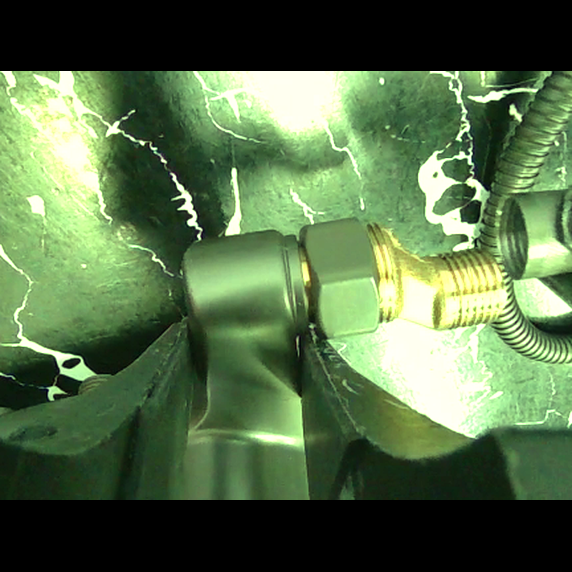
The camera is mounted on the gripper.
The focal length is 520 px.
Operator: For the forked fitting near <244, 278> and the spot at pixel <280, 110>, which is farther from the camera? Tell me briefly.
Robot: I'd go with the spot at pixel <280, 110>.
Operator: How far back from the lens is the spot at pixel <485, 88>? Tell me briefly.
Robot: Depth: 17.7cm.
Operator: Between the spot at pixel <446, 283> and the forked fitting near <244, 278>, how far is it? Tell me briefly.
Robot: Straight line: 4.9cm.
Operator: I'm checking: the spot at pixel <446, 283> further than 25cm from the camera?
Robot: No
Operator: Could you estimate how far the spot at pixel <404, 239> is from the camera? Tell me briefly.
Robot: The depth is 20.2cm.
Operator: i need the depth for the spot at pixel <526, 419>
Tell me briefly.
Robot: Somewhere near 28.1cm.
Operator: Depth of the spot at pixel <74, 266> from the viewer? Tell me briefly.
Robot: Roughly 17.5cm.
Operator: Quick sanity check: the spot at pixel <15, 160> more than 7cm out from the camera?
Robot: Yes
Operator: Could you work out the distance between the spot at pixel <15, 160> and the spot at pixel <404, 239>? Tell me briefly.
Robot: About 14.0cm, straight-line.
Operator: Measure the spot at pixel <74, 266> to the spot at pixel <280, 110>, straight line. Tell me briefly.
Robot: Estimated: 8.8cm.
